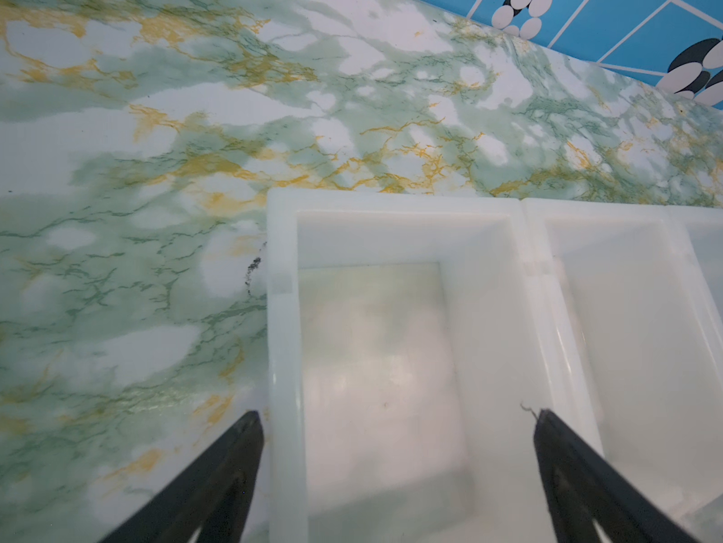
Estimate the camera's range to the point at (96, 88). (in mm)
About 189 mm from the camera.
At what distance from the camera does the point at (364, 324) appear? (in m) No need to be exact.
The camera is 0.19 m from the point at (364, 324).
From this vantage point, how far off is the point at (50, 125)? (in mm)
That's 179 mm.
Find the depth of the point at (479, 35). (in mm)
I'd say 285 mm.
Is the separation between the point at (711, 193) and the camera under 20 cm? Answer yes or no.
no
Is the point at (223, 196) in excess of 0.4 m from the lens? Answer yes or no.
no
